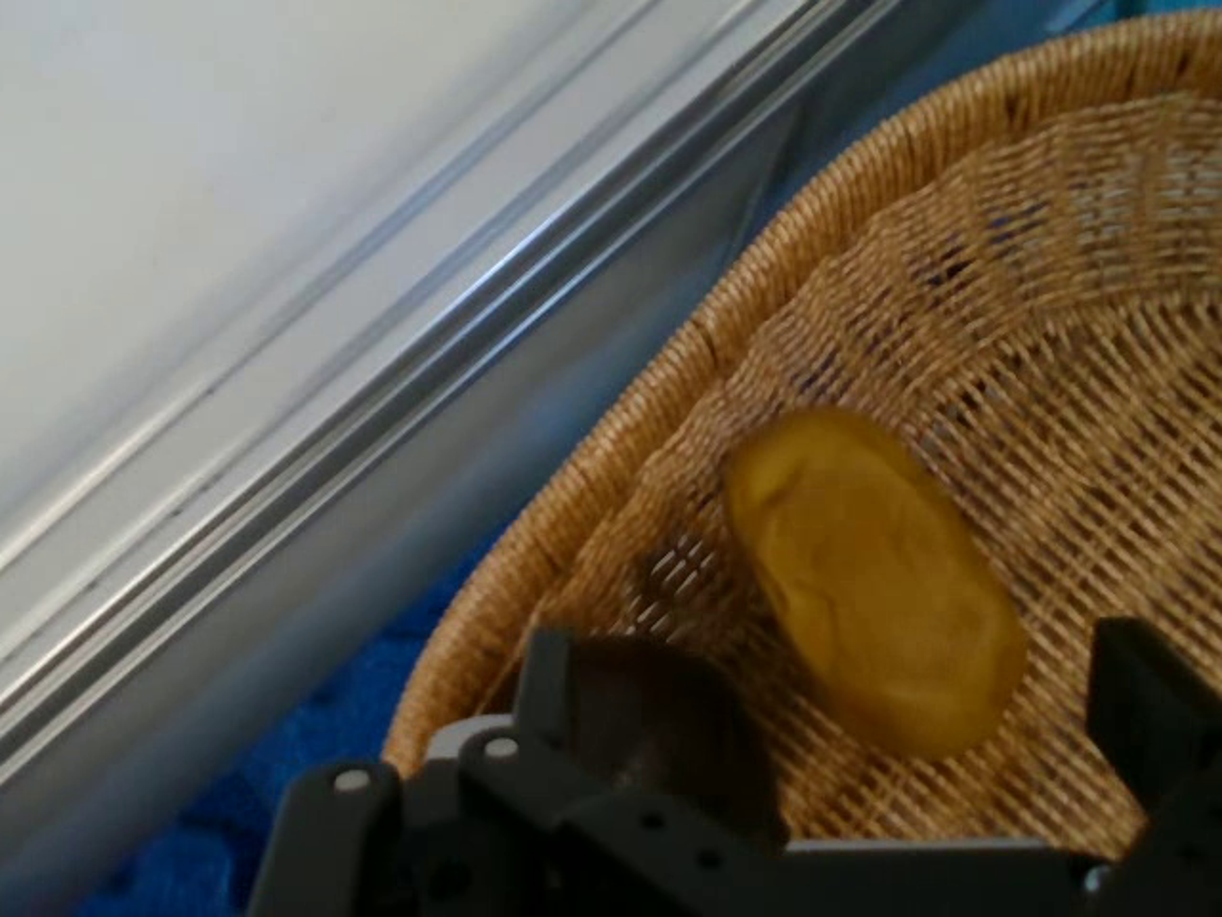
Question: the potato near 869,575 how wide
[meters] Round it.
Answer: about 0.05 meters

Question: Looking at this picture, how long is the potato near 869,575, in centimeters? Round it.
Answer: about 9 centimeters

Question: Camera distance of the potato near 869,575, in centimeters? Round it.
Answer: about 27 centimeters

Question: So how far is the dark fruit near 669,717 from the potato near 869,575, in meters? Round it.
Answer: about 0.06 meters

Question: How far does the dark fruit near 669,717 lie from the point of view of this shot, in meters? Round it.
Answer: about 0.26 meters

